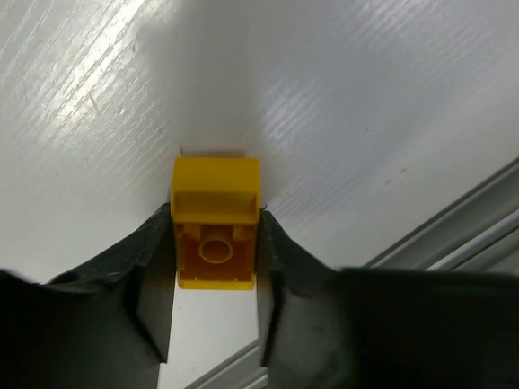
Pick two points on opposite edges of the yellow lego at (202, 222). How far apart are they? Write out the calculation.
True size: about 3.0 cm
Edge pixels: (172, 222), (257, 224)
Apparent size = sqrt((257 - 172)^2 + (224 - 222)^2) = 85 px
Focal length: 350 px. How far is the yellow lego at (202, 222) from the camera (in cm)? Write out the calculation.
Distance from the camera = focal length * true size / apparent size = 350 * 3.0 / 85 = 12.4 cm
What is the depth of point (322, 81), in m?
0.124
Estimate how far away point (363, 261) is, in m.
0.175
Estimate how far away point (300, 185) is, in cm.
14.7
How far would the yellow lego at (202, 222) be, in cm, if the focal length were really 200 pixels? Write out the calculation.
Distance from the camera = focal length * true size / apparent size = 200 * 3.0 / 85 = 7.1 cm
